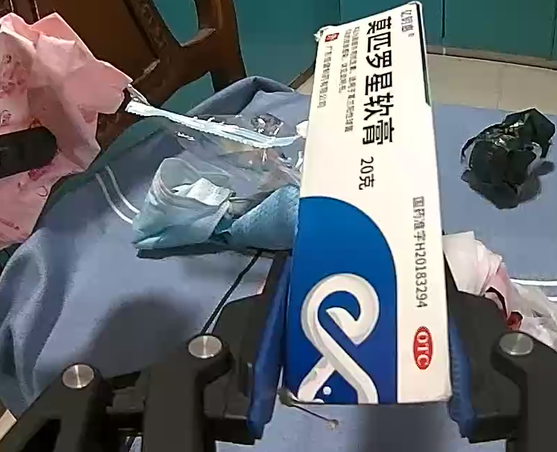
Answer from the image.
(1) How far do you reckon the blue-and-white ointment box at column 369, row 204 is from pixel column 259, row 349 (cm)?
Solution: 4.6
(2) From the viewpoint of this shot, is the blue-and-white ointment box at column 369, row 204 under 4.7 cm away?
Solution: no
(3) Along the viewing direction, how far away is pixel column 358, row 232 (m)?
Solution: 0.106
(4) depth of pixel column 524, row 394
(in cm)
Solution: 6.2
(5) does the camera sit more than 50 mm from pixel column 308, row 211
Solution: yes
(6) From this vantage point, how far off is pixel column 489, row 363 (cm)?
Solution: 7.3
